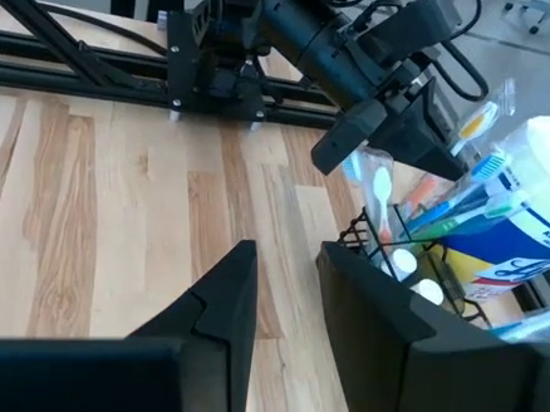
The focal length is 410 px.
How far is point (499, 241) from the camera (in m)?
0.340
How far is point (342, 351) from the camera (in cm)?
8.6
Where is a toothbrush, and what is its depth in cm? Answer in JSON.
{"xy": [480, 122], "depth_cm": 29.1}
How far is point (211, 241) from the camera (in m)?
0.417
